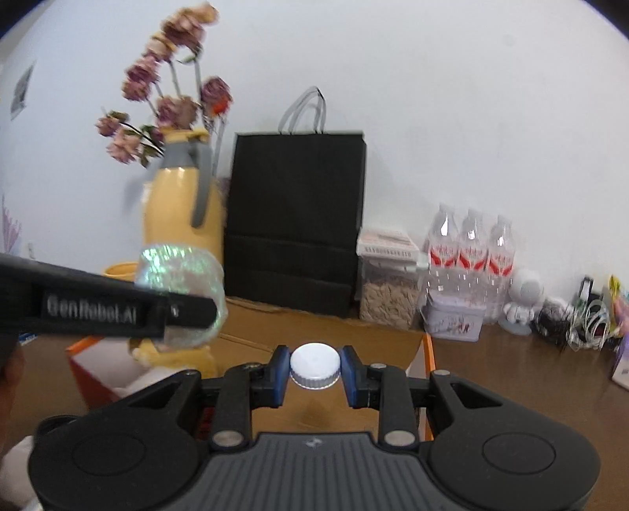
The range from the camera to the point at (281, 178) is 50 centimeters.
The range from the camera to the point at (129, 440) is 5 centimeters.
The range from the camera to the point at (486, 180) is 50 centimeters.
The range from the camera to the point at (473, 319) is 45 centimeters.
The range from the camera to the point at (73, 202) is 80 centimeters.
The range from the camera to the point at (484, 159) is 49 centimeters.
